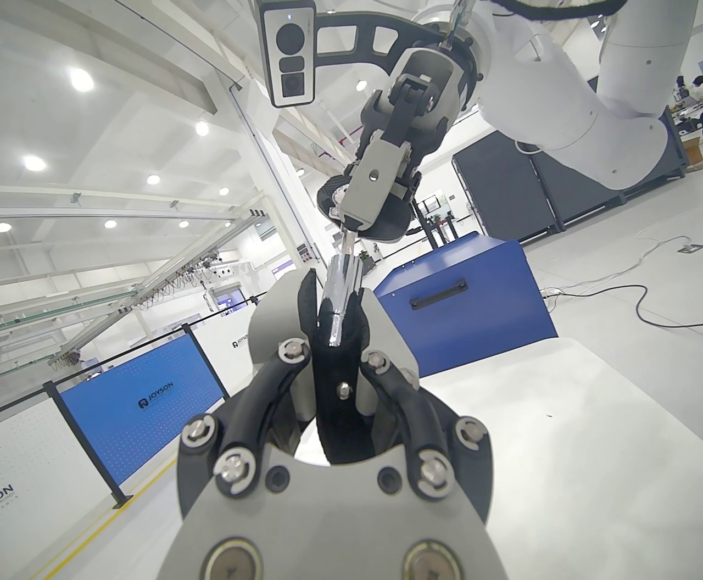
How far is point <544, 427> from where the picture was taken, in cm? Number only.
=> 35.3
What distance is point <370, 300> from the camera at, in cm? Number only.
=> 12.4
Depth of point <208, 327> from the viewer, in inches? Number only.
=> 142.0
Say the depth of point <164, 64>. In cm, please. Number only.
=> 316.4
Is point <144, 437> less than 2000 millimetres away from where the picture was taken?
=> no
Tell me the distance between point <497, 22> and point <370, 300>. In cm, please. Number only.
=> 26.9
